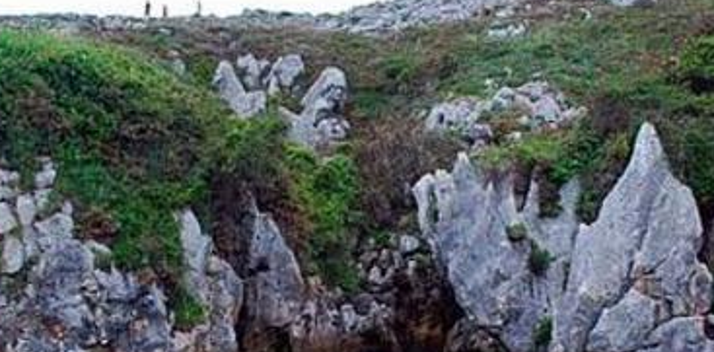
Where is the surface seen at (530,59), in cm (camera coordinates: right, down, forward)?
(1010, -680, 7582)

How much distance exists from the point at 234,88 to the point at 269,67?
14.3 ft

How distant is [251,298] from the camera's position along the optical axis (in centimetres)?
5523

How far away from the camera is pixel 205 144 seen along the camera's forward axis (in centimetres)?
5629

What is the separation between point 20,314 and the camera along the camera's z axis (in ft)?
158

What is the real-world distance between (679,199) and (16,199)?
2587 centimetres

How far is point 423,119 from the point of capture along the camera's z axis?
7044 centimetres

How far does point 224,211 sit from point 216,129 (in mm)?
4006

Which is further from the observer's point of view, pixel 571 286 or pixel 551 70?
pixel 551 70

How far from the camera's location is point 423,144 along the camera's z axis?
64.8 m

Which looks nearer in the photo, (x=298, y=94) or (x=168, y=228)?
(x=168, y=228)

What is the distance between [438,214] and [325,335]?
24.3ft

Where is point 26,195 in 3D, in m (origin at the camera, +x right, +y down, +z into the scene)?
(-13.25, 0.77, 50.98)

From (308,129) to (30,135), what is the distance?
2129 centimetres

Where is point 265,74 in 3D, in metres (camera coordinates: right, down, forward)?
(-5.54, -6.10, 77.77)

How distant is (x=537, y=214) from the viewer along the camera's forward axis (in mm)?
52702

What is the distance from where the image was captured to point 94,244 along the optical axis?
5089 centimetres

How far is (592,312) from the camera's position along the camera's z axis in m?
48.1

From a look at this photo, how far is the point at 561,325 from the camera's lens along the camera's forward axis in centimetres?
4869

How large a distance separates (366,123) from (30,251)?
27.2 meters

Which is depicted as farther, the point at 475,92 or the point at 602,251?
the point at 475,92
